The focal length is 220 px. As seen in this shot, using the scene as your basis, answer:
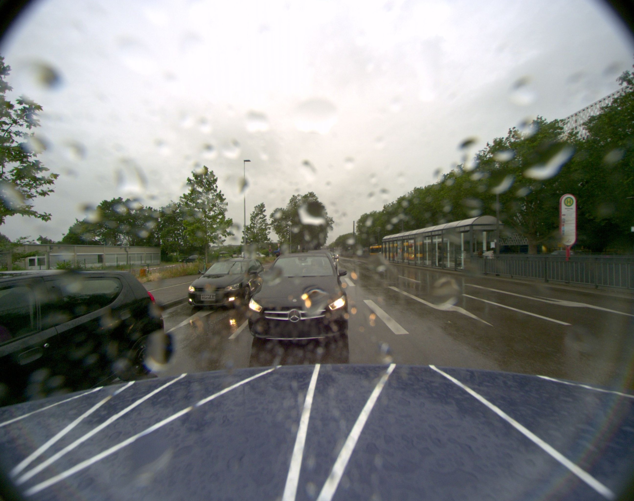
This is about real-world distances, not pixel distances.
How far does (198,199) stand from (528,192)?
129ft

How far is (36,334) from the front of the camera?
1.93m

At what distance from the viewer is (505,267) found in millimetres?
9933

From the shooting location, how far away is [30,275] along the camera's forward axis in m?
16.3

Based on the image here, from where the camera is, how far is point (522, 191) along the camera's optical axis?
32.9 m

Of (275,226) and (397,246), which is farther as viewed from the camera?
(275,226)

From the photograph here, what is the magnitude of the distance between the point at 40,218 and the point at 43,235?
85.0 metres

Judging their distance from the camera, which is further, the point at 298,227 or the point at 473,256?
the point at 298,227

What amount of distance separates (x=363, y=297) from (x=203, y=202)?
1562 cm

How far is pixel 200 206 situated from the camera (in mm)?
17797

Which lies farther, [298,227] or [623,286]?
[298,227]

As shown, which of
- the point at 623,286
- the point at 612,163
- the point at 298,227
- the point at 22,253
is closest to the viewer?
the point at 623,286

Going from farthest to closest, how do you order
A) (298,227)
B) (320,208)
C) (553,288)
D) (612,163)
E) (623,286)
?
(320,208) → (298,227) → (612,163) → (553,288) → (623,286)

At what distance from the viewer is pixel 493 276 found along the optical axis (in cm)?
1061

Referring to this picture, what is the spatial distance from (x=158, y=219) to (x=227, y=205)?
53.6m

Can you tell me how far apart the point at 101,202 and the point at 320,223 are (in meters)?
56.8

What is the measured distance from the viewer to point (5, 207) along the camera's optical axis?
6.68 m

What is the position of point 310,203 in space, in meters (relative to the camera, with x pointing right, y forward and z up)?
(-2.01, 60.27, 13.43)

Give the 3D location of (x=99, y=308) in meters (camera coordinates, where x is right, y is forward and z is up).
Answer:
(-2.71, 2.75, -0.69)

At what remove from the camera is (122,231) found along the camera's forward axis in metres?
55.1

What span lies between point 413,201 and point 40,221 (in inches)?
2522

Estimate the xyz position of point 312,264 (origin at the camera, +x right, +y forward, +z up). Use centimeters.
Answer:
(-12, 511, -26)

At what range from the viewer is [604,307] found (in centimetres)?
580
